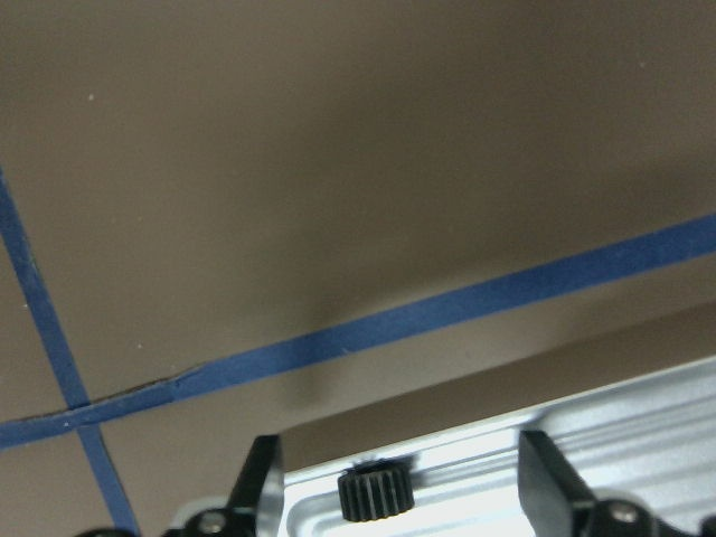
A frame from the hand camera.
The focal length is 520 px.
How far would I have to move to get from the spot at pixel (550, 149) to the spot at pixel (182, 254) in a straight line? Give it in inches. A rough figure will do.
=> 5 in.
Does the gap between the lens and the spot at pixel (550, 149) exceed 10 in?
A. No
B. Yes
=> A
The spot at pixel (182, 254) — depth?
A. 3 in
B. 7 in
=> B
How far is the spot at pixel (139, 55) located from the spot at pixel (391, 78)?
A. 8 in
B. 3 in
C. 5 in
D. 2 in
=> B
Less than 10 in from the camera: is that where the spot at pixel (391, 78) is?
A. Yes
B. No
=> A
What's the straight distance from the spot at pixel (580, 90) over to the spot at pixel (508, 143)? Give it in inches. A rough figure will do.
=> 1 in.
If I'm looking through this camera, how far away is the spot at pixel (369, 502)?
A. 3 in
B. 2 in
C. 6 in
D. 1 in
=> C
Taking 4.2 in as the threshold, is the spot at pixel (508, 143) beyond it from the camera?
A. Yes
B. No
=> A
